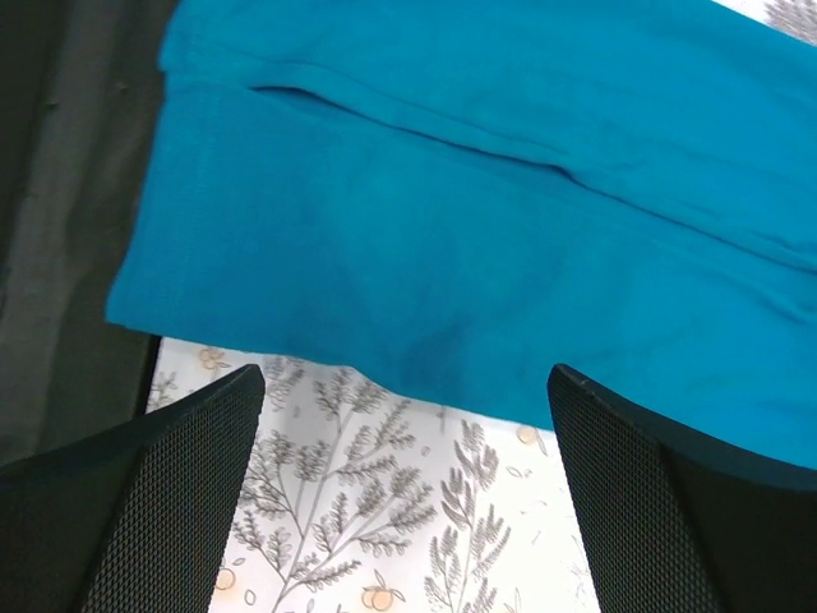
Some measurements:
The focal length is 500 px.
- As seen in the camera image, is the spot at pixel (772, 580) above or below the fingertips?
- below
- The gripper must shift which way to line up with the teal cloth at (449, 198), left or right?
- right
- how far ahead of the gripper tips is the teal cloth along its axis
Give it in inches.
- ~4.1 inches
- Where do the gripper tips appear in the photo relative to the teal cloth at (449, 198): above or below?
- below
